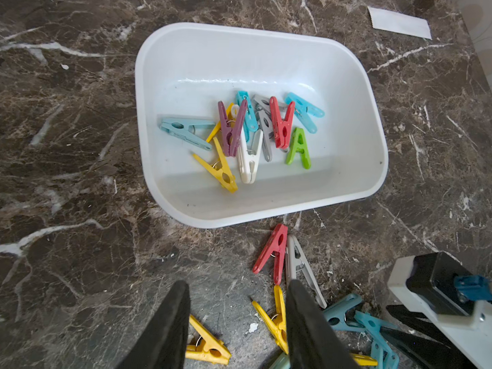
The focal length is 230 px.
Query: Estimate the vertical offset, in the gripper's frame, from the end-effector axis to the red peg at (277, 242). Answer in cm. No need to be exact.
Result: 9 cm down
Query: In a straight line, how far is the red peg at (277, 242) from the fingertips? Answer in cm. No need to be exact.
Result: 15 cm
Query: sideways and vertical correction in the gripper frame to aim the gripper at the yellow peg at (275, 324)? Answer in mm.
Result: 38 mm to the right, then 144 mm down
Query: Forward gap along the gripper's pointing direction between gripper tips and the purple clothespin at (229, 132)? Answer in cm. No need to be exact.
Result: 16 cm
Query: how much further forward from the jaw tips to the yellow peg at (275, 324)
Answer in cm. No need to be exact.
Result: 7 cm
